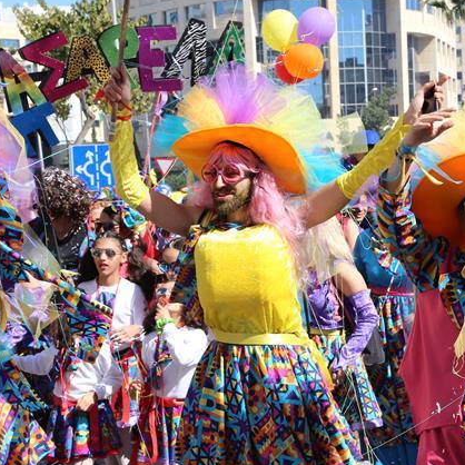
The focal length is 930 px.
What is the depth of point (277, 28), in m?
6.955
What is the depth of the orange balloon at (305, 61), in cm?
568.2
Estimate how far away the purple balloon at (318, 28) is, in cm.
657.8
